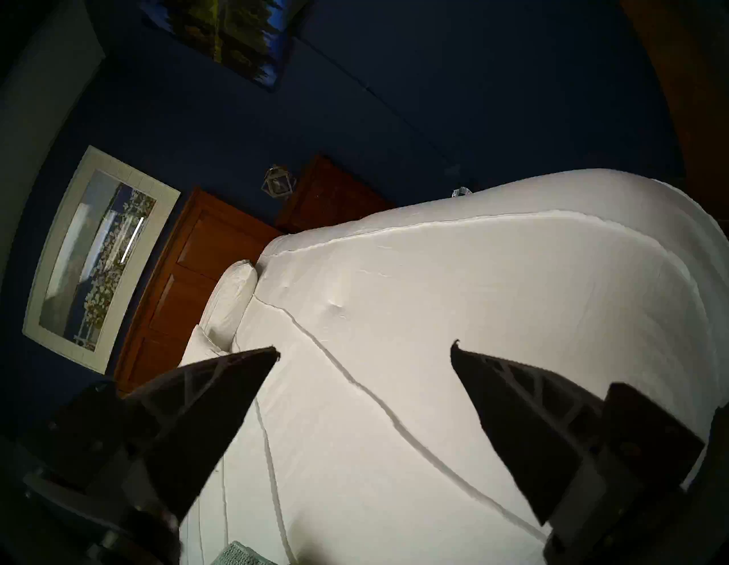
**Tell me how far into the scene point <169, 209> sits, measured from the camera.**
Close to 1.81 m.

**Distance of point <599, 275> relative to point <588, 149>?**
~1.00 m

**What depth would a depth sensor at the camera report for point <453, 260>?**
That's 0.31 m.

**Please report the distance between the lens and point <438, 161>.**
Somewhere near 1.34 m.

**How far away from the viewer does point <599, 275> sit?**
I'd estimate 0.18 m.

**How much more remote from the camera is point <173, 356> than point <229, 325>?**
That's about 0.54 m.

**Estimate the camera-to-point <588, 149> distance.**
Point <588, 149> sits about 0.83 m away.

